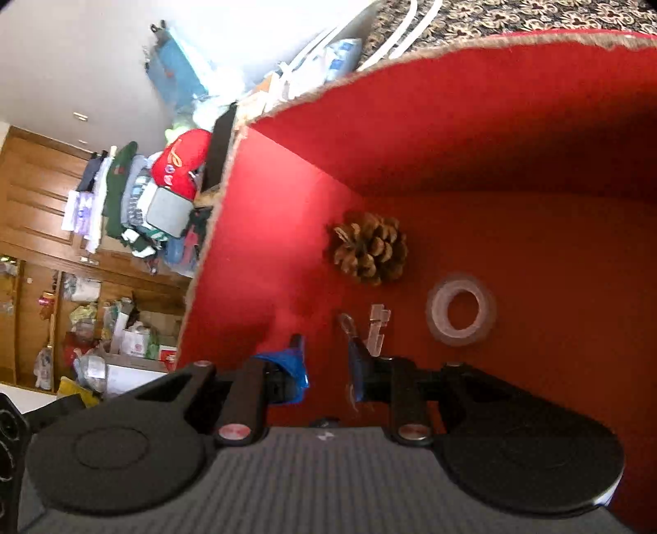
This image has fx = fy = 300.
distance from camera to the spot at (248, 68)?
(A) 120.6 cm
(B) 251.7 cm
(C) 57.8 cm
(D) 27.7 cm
(C)
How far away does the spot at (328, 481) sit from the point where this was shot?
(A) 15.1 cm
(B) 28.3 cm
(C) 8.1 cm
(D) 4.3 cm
(D)
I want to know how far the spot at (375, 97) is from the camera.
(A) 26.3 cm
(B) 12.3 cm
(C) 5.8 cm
(B)
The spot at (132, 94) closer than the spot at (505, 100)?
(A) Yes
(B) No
(B)
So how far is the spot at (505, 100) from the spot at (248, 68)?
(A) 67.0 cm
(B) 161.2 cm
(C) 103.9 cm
(A)
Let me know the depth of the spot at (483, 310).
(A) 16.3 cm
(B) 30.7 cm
(A)
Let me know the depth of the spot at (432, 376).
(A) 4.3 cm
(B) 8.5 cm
(B)
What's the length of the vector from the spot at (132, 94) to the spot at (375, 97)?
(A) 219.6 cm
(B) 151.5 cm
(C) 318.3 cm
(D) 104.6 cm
(D)
